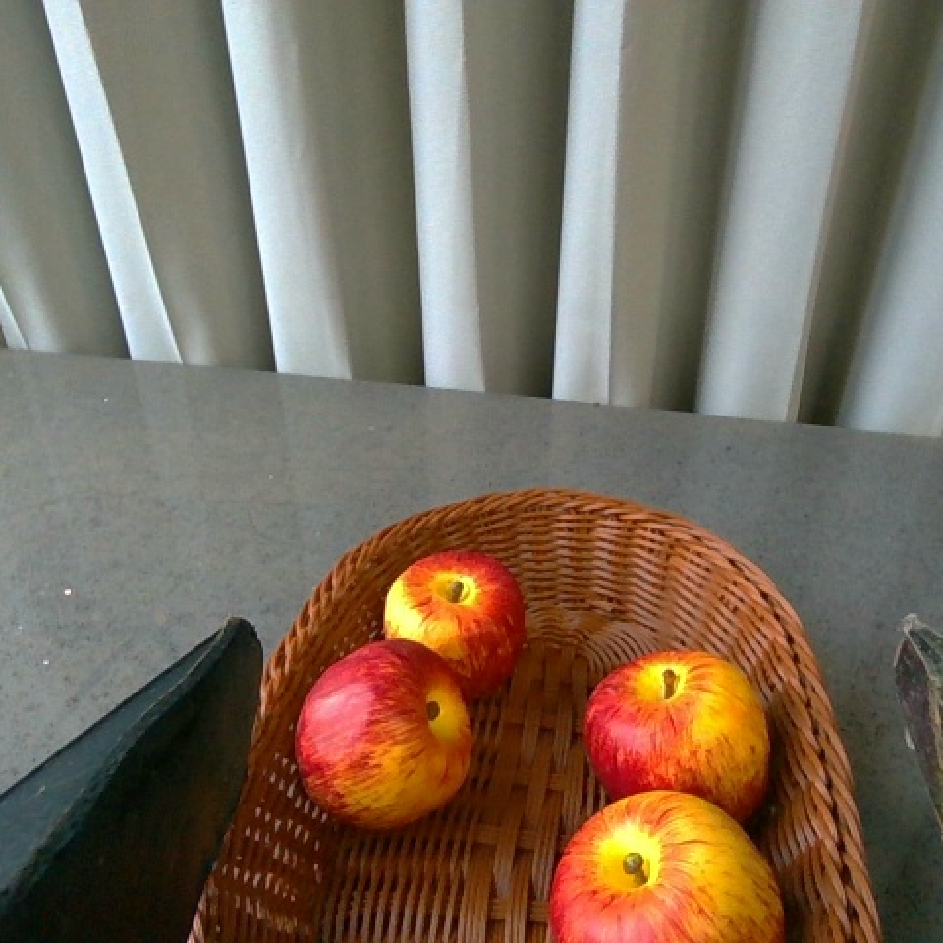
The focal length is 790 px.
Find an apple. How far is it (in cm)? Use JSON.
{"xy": [386, 721], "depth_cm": 29.4}
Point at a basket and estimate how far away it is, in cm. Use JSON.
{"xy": [625, 580], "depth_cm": 44.3}
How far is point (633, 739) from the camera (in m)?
0.31
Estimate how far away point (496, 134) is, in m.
0.60
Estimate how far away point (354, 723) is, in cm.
29.5
